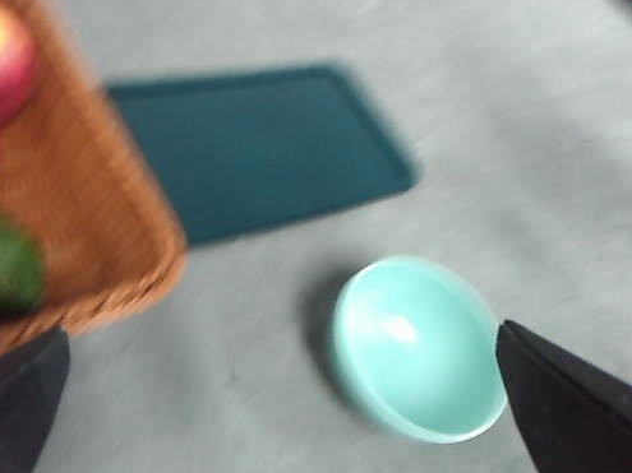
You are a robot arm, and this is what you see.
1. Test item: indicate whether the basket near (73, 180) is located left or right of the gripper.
Left
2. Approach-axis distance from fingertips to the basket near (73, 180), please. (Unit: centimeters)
26.2 cm
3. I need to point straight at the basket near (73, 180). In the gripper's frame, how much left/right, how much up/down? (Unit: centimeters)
14.2 cm to the left and 5.2 cm down
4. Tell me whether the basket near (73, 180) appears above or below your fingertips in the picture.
Above
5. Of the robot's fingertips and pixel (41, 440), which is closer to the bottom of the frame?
Pixel (41, 440)
